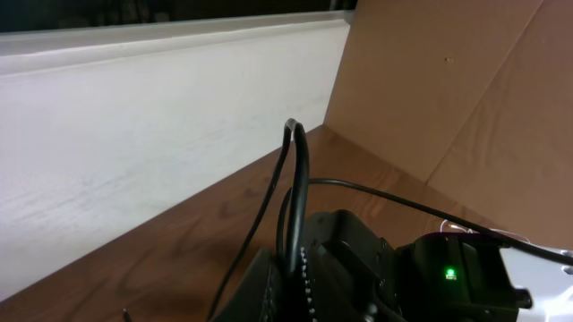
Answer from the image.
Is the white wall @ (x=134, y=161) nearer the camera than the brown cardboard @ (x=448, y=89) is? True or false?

true

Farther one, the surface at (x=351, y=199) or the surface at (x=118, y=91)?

the surface at (x=351, y=199)

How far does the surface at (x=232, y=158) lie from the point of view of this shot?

74.9 centimetres

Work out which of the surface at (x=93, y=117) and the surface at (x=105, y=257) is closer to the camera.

the surface at (x=93, y=117)

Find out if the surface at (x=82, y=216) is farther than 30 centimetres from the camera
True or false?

true

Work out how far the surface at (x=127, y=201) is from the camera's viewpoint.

55.1 centimetres

